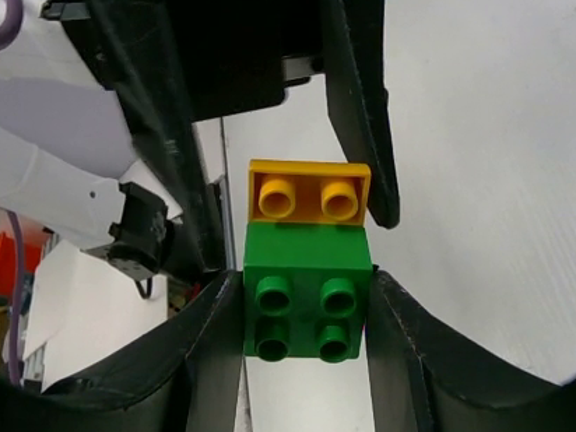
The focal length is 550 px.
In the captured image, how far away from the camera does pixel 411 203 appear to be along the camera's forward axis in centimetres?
46.2

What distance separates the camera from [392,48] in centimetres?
54.7

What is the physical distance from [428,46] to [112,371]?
490 millimetres

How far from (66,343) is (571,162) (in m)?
0.794

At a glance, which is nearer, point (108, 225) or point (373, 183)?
point (373, 183)

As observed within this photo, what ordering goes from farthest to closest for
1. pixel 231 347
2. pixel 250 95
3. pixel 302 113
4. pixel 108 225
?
pixel 302 113 > pixel 108 225 > pixel 250 95 > pixel 231 347

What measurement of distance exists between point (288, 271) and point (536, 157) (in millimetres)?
317

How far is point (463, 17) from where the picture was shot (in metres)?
0.488

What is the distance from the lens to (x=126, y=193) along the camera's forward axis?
1.865 feet

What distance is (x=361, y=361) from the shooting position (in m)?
0.446

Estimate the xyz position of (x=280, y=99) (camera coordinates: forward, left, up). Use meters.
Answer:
(0.209, 0.003, 0.044)

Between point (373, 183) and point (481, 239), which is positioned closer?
point (373, 183)

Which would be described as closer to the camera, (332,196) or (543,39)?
(332,196)

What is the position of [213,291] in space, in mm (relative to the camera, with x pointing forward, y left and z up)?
(127, 17, -17)

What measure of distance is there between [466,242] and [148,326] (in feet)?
1.485

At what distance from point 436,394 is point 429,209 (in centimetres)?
39.1

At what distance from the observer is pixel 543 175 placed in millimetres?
382

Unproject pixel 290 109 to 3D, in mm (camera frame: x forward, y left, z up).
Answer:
(647, -3, 125)

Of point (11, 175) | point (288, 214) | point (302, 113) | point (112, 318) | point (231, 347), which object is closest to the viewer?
point (231, 347)

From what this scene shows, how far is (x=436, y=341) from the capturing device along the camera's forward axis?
92 mm

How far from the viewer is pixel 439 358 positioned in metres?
0.084

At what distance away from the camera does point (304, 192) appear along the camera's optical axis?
144 mm

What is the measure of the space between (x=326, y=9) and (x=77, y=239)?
43.3 cm
